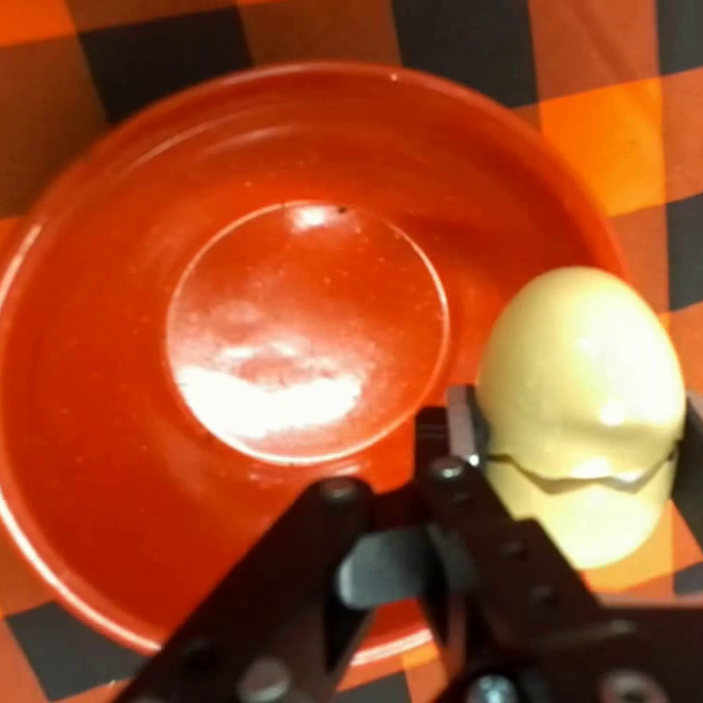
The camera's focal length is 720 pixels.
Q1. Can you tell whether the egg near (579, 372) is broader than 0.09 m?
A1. no

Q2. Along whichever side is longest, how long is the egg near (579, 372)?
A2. 0.063 m

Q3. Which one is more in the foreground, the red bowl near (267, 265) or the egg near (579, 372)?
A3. the egg

